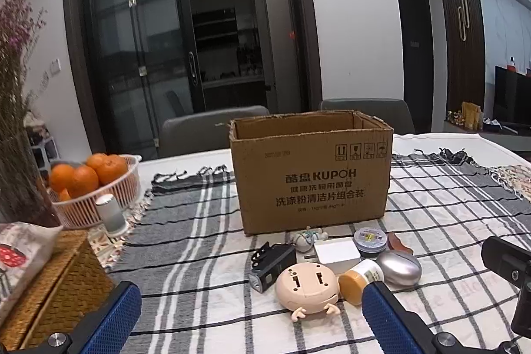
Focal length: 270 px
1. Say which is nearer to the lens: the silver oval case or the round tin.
the silver oval case
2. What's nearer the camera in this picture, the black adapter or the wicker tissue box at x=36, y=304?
the wicker tissue box
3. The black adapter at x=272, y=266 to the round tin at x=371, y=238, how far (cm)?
14.6 centimetres
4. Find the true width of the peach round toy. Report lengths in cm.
6.8 centimetres
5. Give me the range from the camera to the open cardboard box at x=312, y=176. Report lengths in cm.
36.1 centimetres
